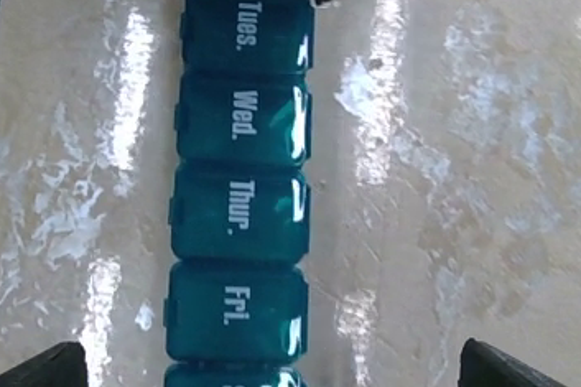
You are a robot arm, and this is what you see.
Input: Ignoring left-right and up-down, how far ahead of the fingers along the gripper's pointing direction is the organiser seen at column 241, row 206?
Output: 2.1in
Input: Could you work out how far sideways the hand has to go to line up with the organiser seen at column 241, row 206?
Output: left by 0.4in
